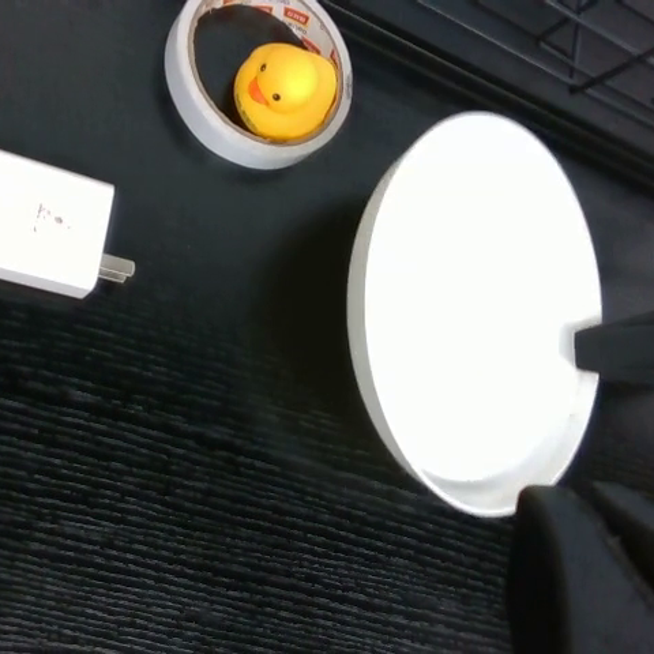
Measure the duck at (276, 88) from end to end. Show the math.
Physical span ≈ 5.0 cm
Endpoints: (238, 70), (327, 114)
Span in the image = √((327 − 238)² + (114 − 70)²) = 99 px
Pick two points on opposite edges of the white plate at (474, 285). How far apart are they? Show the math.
Physical span ≈ 19.0 cm
Endpoints: (474, 113), (474, 514)
Span in the image = 514 − 113 = 401 px
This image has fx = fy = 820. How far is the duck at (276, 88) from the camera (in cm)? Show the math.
Depth = focal length × physical span / span in the image = 820 × 5.0 / 99 = 41.4 cm
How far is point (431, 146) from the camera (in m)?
0.387
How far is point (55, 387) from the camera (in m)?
0.355
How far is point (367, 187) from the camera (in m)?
0.446
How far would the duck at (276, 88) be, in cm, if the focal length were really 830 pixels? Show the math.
Depth = focal length × physical span / span in the image = 830 × 5.0 / 99 = 41.9 cm
